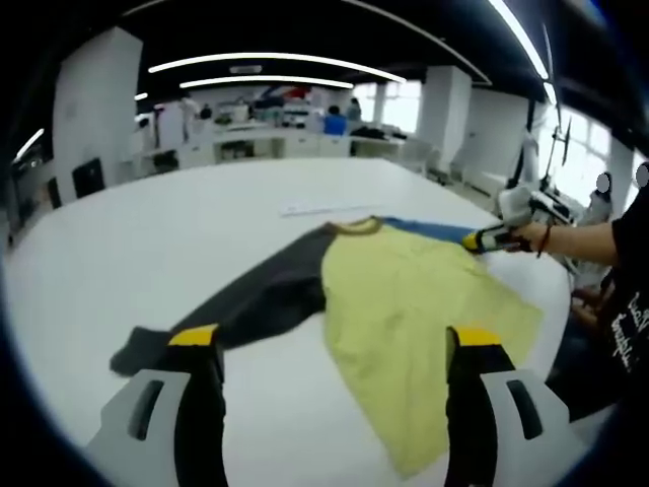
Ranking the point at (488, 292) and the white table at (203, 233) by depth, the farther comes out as the white table at (203, 233).
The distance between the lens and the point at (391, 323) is 0.26 m.
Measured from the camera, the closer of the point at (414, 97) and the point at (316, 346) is the point at (316, 346).
